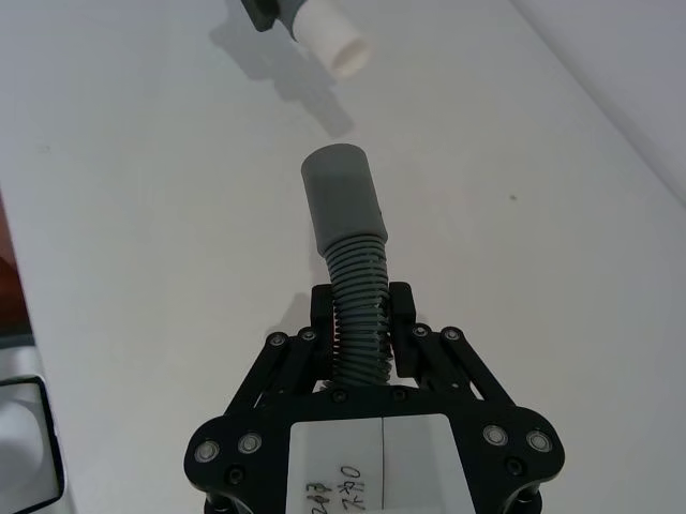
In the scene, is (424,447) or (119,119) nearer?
(424,447)

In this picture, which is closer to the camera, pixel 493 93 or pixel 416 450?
pixel 416 450

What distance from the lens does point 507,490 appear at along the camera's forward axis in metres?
0.09

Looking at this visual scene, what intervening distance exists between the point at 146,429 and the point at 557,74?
40.8 centimetres

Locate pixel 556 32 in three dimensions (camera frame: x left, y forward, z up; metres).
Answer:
(-0.197, 0.389, 0.209)

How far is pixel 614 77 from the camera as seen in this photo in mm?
374

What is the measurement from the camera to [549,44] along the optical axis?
38.3cm

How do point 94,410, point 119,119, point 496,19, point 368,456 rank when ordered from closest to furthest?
point 368,456, point 94,410, point 119,119, point 496,19

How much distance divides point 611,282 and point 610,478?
4.86 inches

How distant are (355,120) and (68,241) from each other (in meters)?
0.21

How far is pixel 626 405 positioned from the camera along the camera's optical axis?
252mm

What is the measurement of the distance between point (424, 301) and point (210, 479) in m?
0.19

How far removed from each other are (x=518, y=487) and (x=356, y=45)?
156mm

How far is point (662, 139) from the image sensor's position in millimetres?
347

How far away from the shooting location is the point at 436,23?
37.1 cm

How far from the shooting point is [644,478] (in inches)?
9.32

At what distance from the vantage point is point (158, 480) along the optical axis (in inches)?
7.77

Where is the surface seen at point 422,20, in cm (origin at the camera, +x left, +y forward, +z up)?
(-6.9, 37.0, 20.9)

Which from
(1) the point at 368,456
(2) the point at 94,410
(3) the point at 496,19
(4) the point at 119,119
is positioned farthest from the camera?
(3) the point at 496,19

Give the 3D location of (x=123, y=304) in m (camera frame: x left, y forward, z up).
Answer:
(0.124, 0.235, -0.027)

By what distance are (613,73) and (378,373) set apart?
385 millimetres

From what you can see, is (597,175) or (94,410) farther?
(597,175)

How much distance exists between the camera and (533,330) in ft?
0.87
